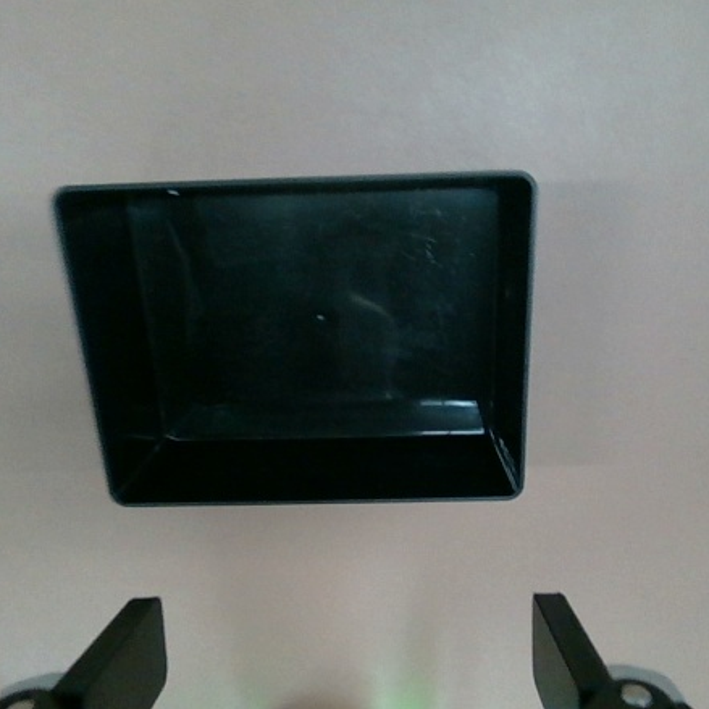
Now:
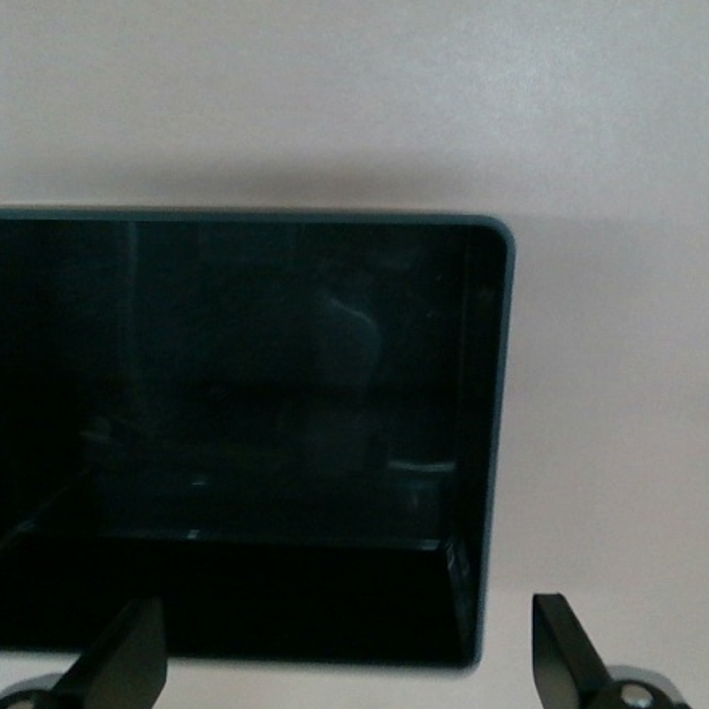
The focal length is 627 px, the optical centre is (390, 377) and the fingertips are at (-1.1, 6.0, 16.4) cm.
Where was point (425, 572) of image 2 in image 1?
[475, 446]
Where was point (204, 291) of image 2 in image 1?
[310, 244]
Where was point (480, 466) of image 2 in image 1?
[517, 358]
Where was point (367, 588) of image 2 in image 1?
[433, 457]
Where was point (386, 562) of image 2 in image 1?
[445, 443]
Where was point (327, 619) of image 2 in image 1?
[408, 475]
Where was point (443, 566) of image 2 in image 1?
[488, 442]
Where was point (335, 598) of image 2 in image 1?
[411, 463]
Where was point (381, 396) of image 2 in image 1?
[438, 318]
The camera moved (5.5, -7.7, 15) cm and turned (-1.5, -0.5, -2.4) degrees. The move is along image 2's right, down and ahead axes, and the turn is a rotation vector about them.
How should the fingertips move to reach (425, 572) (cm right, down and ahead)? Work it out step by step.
Match in image 1: (475, 446)
Lens distortion: small
Without the rotation = (475, 446) rotated by (1.5, 0.5, 2.4) degrees = (478, 433)
Shift in y = 433 − 572 = -139 px
Pixels from centre = 433 − 377 = 56 px
Depth = (focal length × move down − pixels from centre × move ahead) ÷ shift = (627 × (-7.7) − 56 × 15) ÷ (-139) = (-4827.9 − 840) ÷ (-139) = -5667.9 ÷ (-139) = 40.8 cm
Right of the camera = (x − centre x) × depth ÷ focal length = (425 − 390) × 40.8 ÷ 627 = 2.3 cm
Down from the camera = (y − centre y) × depth ÷ focal length = (572 − 377) × 40.8 ÷ 627 = 12.7 cm
From the fingertips = (right, down, depth) − fingertips = (2.3, 12.7, 40.8) − (-1.1, 6.0, 16.4) = (3.4, 6.7, 24.4) cm
Would closing now pinch that exact spot? no
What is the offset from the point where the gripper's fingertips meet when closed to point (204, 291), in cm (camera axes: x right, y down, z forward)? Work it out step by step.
Match in image 1: (310, 244)
Lens distortion: small
Without the rotation = (310, 244) rotated by (1.5, 0.5, 2.4) degrees = (321, 224)
Shift in x = 321 − 204 = 117 px
Pixels from centre = 321 − 390 = -69 px
Depth = (focal length × move right − pixels from centre × move ahead) ÷ shift = (627 × 5.5 − (-69) × 15) ÷ 117 = (3448.5 − (-1035)) ÷ 117 = 4483.5 ÷ 117 = 38.3 cm
Right of the camera = (x − centre x) × depth ÷ focal length = (204 − 390) × 38.3 ÷ 627 = -11.4 cm
Down from the camera = (y − centre y) × depth ÷ focal length = (291 − 377) × 38.3 ÷ 627 = -5.3 cm
From the fingertips = (right, down, depth) − fingertips = (-11.4, -5.3, 38.3) − (-1.1, 6.0, 16.4) = (-10.3, -11.3, 21.9) cm
Would closing now pinch that exact spot? no
